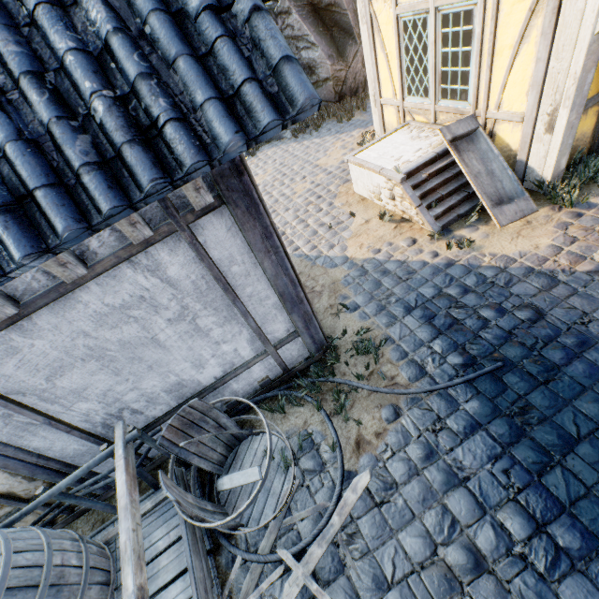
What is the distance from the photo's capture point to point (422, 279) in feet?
14.1

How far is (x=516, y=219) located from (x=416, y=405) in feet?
10.7

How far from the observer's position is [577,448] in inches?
101

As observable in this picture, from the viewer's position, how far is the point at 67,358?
2482mm

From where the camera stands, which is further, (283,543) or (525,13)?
(525,13)

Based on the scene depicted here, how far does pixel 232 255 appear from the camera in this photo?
262 centimetres

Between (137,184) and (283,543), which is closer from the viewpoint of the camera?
(137,184)

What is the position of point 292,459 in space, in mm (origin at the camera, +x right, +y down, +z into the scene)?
(-73, 1657, 3109)

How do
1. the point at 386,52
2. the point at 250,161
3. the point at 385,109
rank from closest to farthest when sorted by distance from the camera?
the point at 386,52 < the point at 385,109 < the point at 250,161

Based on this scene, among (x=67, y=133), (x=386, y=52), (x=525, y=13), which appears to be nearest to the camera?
(x=67, y=133)

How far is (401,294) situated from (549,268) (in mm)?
1789

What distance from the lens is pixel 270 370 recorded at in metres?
3.73

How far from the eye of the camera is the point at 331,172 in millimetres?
7402

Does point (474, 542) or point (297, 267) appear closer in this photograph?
point (474, 542)

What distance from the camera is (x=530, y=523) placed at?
2.36 meters

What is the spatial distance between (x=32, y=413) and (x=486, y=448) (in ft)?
13.3

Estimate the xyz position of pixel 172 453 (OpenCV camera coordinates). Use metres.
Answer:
(-1.19, 1.44, 2.80)

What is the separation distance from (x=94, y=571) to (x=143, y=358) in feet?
6.49

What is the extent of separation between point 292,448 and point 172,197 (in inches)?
110

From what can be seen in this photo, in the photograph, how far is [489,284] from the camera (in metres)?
3.88

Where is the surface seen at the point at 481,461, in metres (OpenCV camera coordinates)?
(1.65, 1.47, 2.71)

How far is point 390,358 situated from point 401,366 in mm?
162

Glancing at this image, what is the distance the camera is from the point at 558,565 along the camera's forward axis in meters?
2.17
